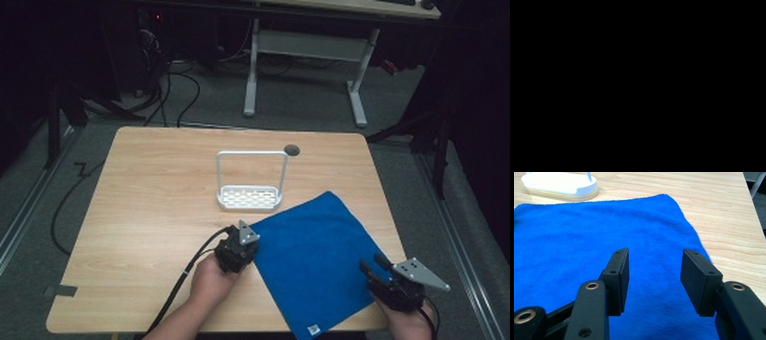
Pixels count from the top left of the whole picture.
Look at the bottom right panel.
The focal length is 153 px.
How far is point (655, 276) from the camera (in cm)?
17.2
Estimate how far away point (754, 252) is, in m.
0.20
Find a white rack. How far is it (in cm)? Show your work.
Position in the image: (561, 186)
Edges: (524, 186), (597, 186)
Apparent span = 597 − 524 = 73 px
Real span ≈ 15.5 cm
Distance = focal length × real span ÷ apparent span = 153 × 15.5 ÷ 73 = 32.5 cm
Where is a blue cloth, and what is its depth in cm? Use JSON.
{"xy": [582, 231], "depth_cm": 22.8}
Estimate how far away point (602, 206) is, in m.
0.27
